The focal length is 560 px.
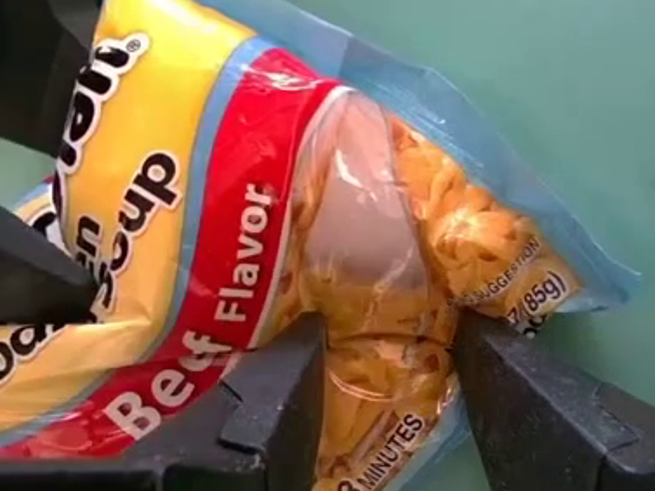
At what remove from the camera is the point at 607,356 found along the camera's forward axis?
8.9 cm

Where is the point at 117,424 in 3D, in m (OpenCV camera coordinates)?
(-0.037, 0.032, 0.102)

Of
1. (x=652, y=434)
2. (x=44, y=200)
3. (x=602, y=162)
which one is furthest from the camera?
(x=44, y=200)

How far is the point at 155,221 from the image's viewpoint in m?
0.10

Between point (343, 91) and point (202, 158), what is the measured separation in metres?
0.03

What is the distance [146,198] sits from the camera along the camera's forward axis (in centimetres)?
9.9

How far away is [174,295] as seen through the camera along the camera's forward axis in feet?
0.32

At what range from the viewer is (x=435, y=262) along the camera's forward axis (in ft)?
0.32

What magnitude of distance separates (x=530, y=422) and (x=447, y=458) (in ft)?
0.12

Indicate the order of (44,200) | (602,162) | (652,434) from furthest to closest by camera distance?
1. (44,200)
2. (602,162)
3. (652,434)

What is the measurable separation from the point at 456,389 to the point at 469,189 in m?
0.04

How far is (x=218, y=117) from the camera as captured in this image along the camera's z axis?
0.10m

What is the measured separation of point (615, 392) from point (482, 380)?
2.4cm

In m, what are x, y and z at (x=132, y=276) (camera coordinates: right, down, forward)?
(-0.034, 0.005, 0.100)

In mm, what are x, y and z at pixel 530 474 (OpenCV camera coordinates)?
(27, 31, 74)

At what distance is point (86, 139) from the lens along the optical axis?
0.336 ft

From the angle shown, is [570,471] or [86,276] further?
[86,276]

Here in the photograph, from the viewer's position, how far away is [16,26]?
136 millimetres

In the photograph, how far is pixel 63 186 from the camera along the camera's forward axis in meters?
0.11

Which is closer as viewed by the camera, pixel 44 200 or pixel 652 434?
pixel 652 434
